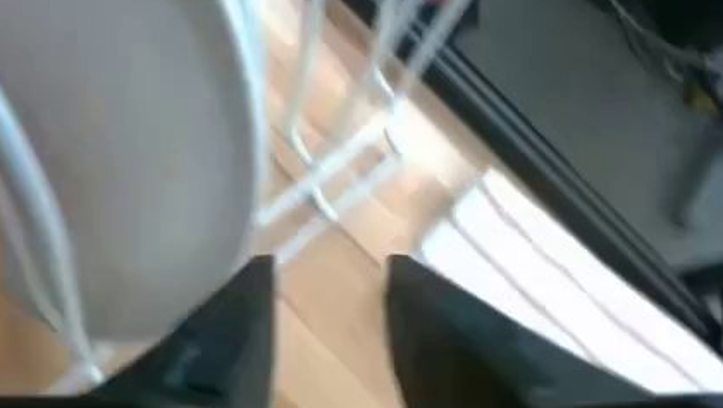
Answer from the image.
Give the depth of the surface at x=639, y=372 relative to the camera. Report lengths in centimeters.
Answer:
Around 33.1 centimeters.
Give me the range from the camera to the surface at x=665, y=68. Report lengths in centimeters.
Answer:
Around 219.9 centimeters.
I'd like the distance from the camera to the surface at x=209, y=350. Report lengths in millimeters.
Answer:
Around 67 millimeters.
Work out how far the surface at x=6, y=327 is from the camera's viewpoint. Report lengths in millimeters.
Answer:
Around 220 millimeters.
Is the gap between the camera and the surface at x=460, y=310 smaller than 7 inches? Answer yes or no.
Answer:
Yes.
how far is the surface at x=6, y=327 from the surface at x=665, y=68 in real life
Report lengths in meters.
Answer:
Around 2.414 meters.
